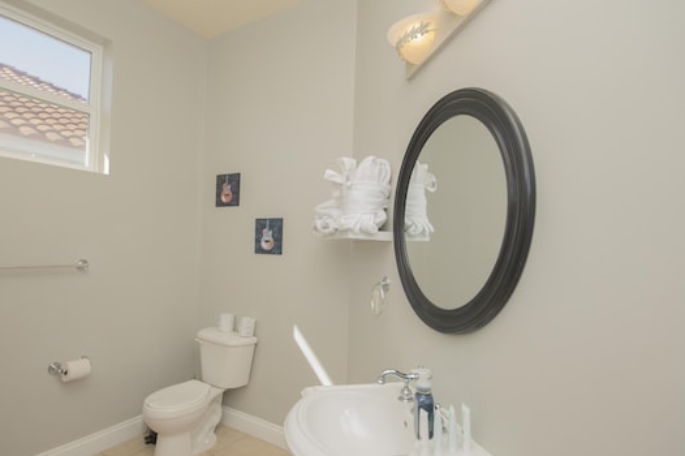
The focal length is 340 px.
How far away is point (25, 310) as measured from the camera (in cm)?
170

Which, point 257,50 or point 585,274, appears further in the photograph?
point 257,50

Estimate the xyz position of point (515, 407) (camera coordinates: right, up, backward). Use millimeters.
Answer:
(395, -416, -803)

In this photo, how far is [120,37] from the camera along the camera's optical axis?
2172mm

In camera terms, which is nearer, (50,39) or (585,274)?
(585,274)

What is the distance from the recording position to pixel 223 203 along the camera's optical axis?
2.52m

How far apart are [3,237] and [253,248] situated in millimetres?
1340

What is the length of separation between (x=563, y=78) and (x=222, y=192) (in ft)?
7.38

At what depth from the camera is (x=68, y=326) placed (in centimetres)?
186

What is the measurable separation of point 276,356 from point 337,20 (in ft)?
7.21

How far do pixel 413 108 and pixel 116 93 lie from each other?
1.94 m

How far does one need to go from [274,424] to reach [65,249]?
1.69m

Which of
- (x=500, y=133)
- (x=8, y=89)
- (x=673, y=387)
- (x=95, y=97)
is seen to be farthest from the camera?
(x=95, y=97)

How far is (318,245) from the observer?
2.14 meters

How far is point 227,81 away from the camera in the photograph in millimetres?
2598

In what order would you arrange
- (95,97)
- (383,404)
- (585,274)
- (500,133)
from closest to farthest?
(585,274), (500,133), (383,404), (95,97)

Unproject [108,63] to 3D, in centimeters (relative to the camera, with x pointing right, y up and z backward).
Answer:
(-152, 106, -214)

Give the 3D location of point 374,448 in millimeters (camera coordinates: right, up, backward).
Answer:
(106, -761, -1155)

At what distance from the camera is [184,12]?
2400mm

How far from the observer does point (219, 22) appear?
8.27 feet

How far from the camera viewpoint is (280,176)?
90.5 inches

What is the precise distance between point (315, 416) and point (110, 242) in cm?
178

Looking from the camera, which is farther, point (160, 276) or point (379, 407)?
point (160, 276)
